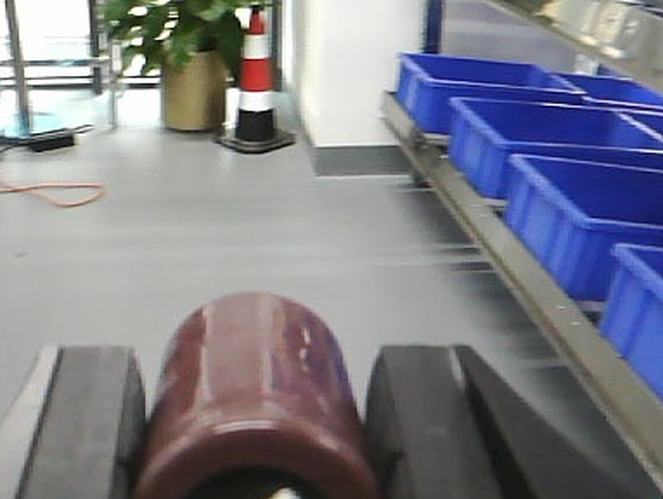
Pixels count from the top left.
I want to know how far point (305, 281) is from the camera. (Unit: meters) No need to be exact. Format: JSON
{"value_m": 2.1}

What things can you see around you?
I can see blue bins on a shelf, a traffic cone, a potted plant, an orange cable on the floor, and a shiny reddish-brown object between my gripper's fingers.

am i right that point (457, 205) is further from camera than point (516, 73)
Format: JSON
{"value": false}

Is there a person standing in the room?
No, I don't see anyone in the room.

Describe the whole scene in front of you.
I'm looking across an indoor space with a smooth grey floor, with a shiny reddish-brown rounded object between the dark fingers of my gripper. A rack holding blue plastic bins runs along the right side. In the background there is a leafy plant in a gold-coloured pot beside a red, white and black traffic cone, and an orange cable lies on the floor to the left.

Camera-wise, the point at pixel (255, 465) or the shelf at pixel (566, 326), which is closer? Format: JSON
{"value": "point at pixel (255, 465)"}

